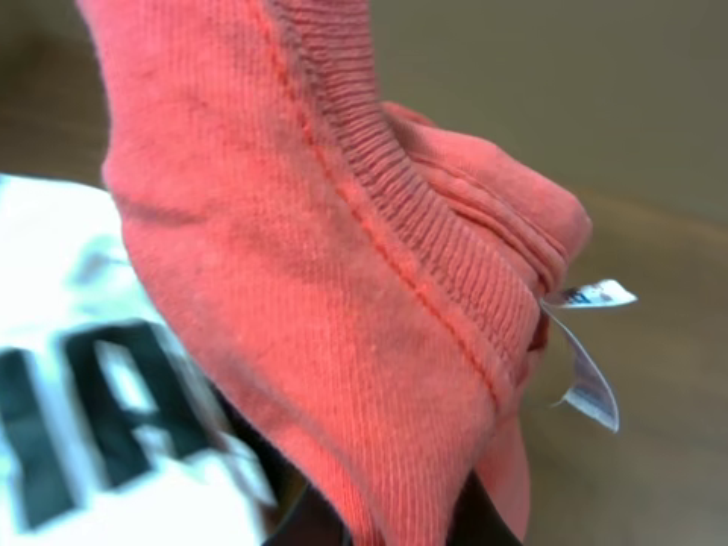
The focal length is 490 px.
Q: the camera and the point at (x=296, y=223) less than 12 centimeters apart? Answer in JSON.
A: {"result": true}
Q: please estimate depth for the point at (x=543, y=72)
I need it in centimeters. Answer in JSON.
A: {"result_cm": 38.6}
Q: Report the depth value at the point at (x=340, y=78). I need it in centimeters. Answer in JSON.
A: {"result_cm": 8.6}
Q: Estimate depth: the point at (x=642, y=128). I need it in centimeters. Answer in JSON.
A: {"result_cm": 39.6}
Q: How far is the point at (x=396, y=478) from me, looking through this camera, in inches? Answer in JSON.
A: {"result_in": 2.9}
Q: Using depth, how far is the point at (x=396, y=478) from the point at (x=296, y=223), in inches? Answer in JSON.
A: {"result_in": 1.7}
